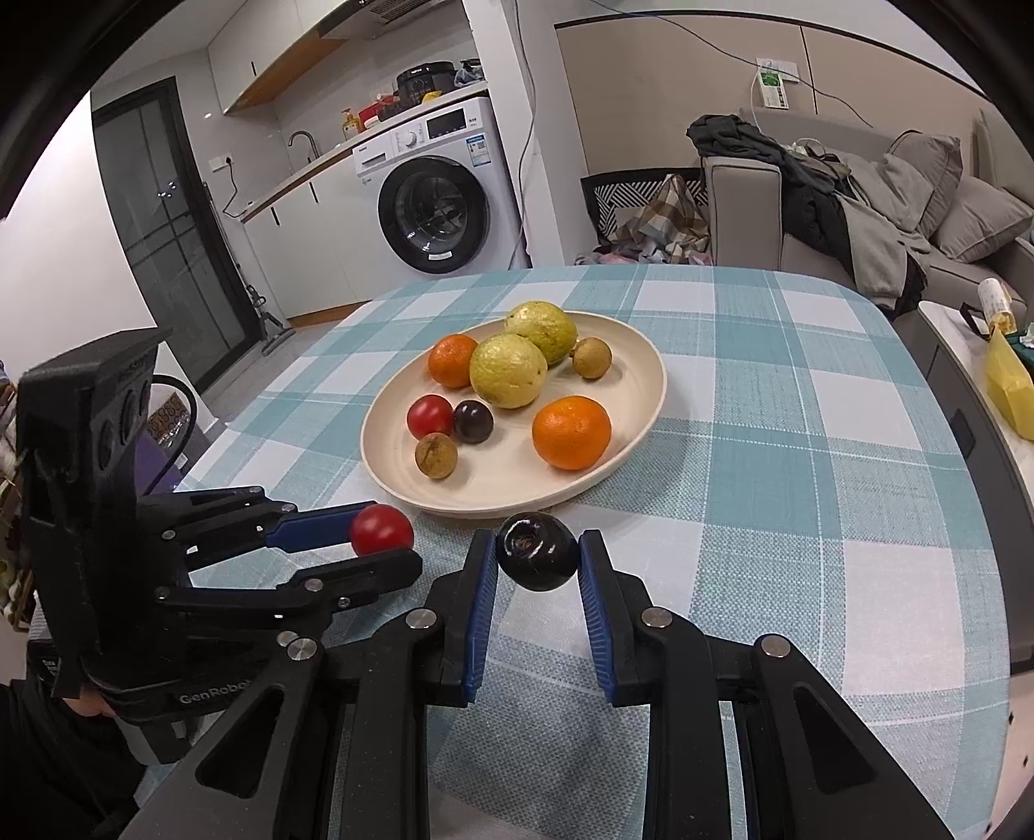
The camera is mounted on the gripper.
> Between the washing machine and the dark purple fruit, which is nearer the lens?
The dark purple fruit is closer.
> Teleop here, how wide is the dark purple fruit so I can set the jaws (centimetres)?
I'd say 2.8 cm.
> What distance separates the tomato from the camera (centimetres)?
16.7 cm from the camera.
